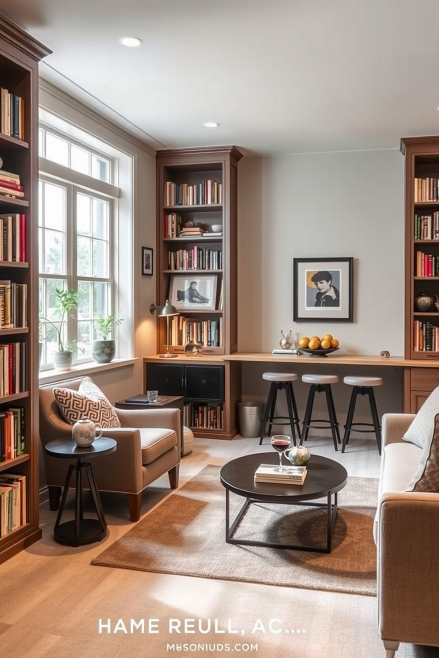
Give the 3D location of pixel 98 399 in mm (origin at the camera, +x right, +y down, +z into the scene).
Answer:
(-789, 457, 3818)

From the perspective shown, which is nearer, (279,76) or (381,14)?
(381,14)

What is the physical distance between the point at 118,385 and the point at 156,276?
1287 millimetres

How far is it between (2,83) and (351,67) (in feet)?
6.81

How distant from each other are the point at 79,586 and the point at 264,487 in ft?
3.25

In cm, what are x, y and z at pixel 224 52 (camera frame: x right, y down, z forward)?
(3, -164, 346)

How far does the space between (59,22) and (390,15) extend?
1.73 m

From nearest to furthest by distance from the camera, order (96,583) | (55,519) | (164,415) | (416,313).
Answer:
(96,583) < (55,519) < (164,415) < (416,313)

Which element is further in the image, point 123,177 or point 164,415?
point 123,177

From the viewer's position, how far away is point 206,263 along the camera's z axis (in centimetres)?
582

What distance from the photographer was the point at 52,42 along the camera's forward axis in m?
3.34

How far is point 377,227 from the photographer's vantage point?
5656 mm

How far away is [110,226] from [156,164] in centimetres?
98

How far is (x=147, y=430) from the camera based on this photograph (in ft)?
13.1

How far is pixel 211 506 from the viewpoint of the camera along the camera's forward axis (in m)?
3.71

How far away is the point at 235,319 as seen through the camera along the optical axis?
19.6 ft

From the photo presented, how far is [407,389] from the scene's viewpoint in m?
5.08

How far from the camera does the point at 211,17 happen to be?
3.03m

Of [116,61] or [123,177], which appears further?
[123,177]

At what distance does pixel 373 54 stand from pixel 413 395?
2.83 metres

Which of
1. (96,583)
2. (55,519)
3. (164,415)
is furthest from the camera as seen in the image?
(164,415)

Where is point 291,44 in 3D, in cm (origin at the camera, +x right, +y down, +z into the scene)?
(41, -162, 333)

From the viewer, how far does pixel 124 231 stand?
5.27 metres
